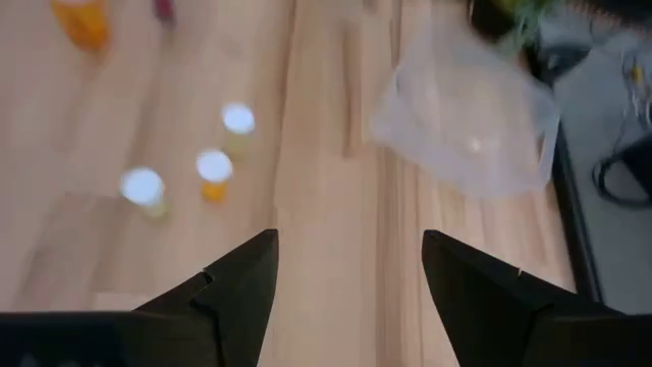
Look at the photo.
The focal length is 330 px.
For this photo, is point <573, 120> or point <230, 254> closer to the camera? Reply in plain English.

Point <230, 254>, it seems.

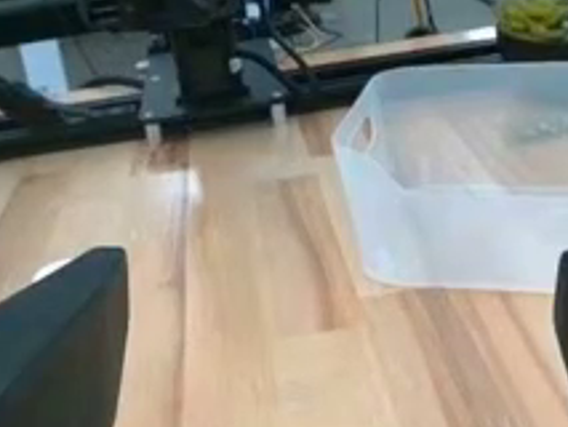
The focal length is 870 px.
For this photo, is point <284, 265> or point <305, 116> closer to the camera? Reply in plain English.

Point <284, 265>, it seems.

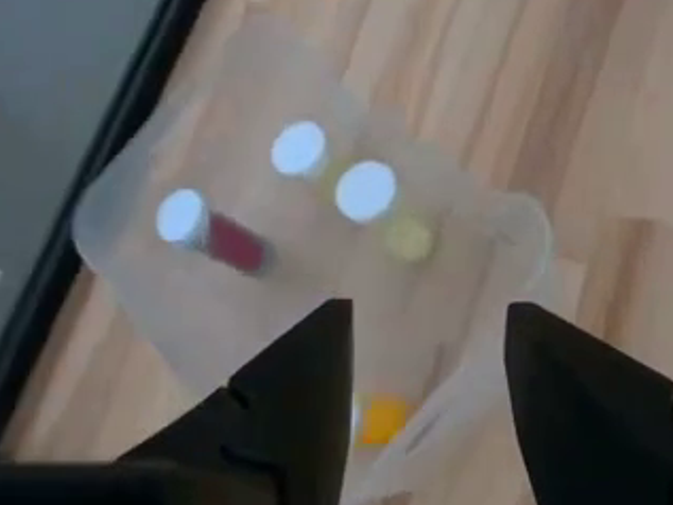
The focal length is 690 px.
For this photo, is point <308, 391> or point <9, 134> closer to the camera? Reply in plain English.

Point <308, 391>, it seems.

